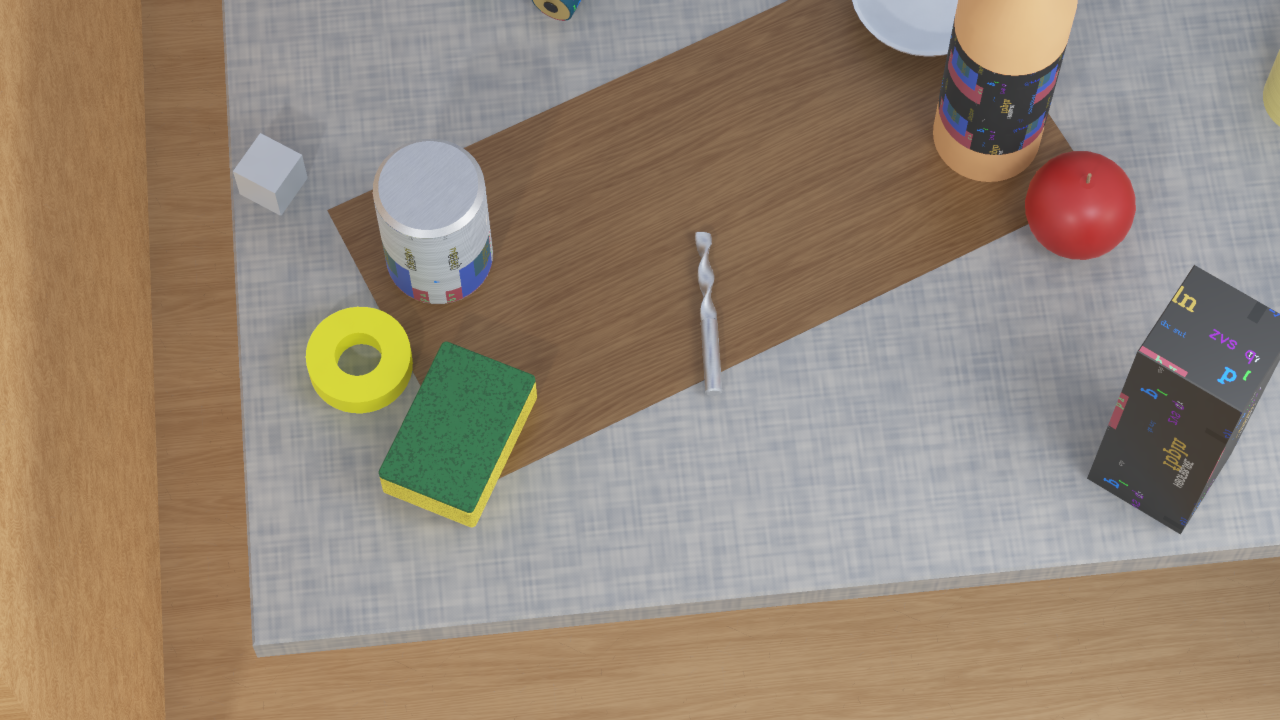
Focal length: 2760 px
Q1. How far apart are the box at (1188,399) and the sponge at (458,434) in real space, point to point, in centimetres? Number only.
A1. 48

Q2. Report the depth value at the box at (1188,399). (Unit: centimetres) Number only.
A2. 167

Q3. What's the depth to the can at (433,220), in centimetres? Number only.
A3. 181

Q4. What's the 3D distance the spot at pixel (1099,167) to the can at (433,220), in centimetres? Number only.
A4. 45

